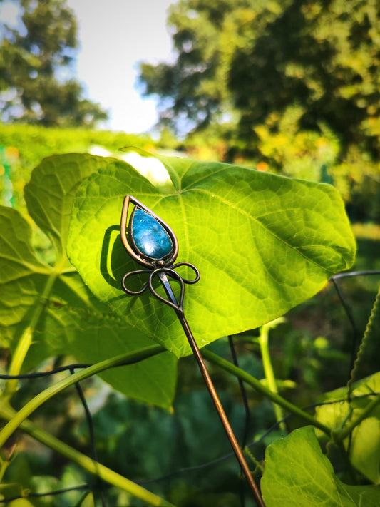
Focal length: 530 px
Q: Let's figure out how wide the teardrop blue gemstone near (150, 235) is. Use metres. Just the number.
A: 0.012
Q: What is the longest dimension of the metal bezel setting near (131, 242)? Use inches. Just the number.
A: 1.1
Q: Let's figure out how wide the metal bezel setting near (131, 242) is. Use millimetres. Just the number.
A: 17
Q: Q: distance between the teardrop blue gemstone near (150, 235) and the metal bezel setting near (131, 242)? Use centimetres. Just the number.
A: 0.7
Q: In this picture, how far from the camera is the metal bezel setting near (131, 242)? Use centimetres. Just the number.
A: 19.5
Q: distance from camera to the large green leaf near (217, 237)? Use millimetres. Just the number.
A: 214
